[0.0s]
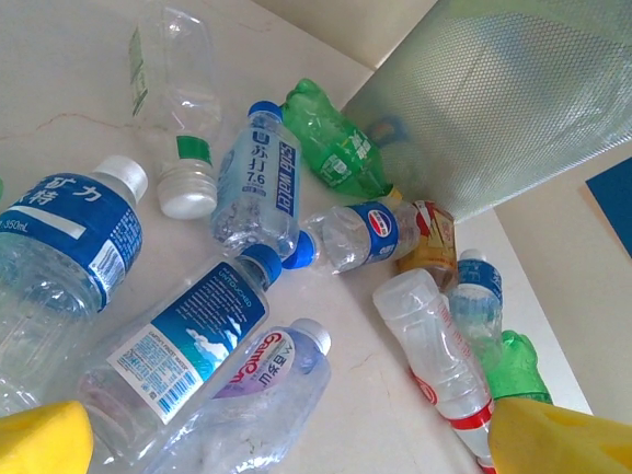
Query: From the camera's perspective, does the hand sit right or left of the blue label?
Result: right
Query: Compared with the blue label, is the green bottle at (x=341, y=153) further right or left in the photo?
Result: right
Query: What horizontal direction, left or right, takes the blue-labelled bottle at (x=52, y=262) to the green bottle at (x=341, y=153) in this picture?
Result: right
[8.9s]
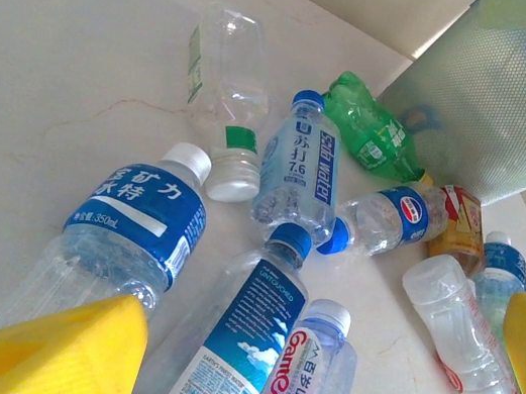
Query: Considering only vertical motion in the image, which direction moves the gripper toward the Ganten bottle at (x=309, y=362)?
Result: down
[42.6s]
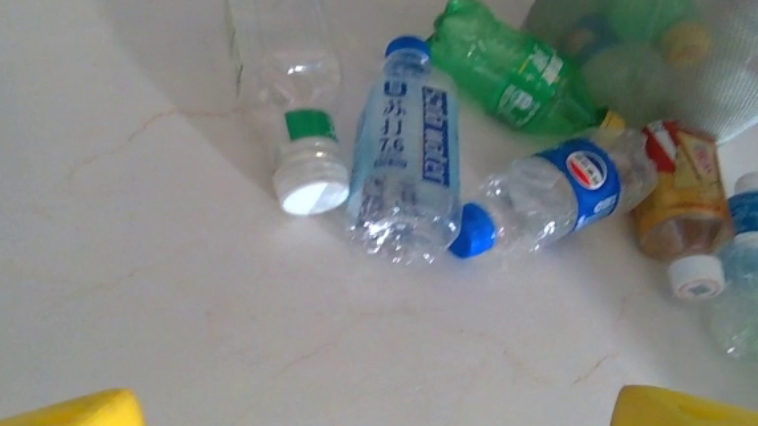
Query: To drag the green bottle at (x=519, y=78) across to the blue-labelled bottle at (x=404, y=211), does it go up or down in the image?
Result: down
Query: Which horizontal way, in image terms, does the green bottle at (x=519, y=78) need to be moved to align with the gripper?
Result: left
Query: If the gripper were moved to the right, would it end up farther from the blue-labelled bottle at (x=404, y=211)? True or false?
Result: false
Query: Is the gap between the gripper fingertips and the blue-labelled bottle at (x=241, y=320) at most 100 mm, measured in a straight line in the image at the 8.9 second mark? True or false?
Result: false
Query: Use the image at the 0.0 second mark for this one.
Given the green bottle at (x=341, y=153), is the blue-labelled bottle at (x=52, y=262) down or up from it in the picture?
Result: down
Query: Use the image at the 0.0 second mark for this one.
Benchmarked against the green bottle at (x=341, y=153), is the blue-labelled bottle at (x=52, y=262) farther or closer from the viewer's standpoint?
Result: closer
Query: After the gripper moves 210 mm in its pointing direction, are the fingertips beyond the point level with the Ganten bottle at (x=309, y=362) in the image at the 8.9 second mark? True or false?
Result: true
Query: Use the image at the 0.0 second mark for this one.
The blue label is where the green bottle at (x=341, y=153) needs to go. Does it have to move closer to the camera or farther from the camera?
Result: closer
